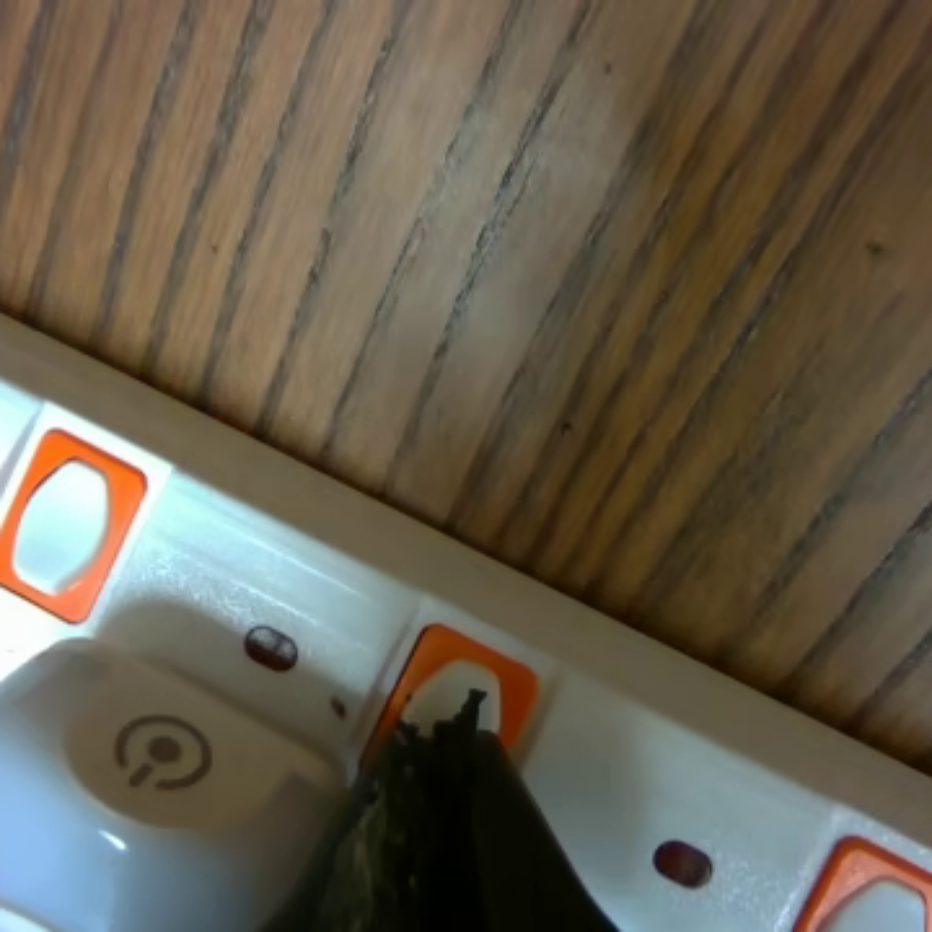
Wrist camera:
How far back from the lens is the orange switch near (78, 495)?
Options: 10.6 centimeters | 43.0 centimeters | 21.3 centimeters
10.6 centimeters
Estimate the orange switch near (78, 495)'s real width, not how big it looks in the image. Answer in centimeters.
1.5 centimeters
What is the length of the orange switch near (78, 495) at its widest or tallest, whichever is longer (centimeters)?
2.2 centimeters
